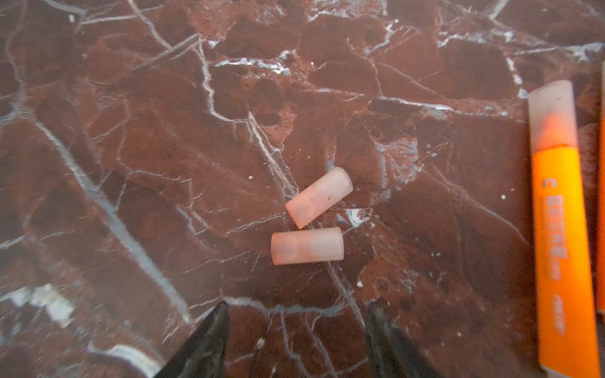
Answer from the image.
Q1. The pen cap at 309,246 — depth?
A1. 0.107 m.

